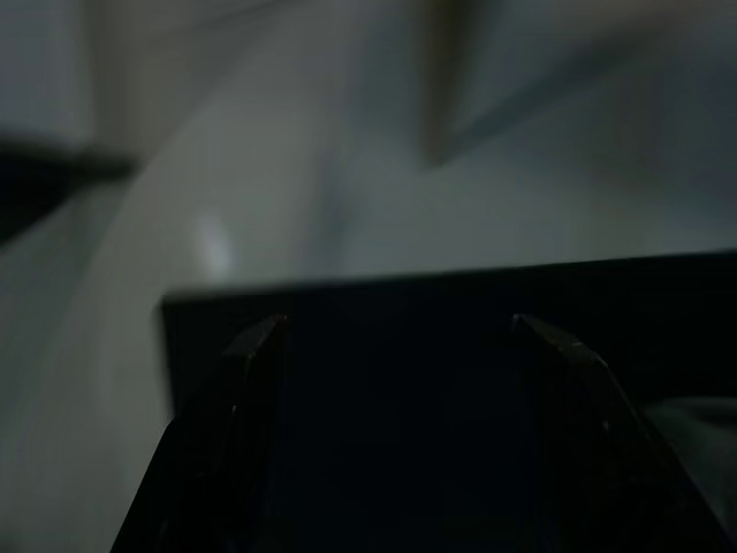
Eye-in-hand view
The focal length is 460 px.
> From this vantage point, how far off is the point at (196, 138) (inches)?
31.2 inches
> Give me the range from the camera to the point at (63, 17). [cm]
84.4 centimeters
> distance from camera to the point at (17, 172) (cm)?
76.6 centimeters
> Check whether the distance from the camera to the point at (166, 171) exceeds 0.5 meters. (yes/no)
Yes
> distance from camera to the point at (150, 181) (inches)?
32.1 inches
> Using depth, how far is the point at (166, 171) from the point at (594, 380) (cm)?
85.5 centimeters
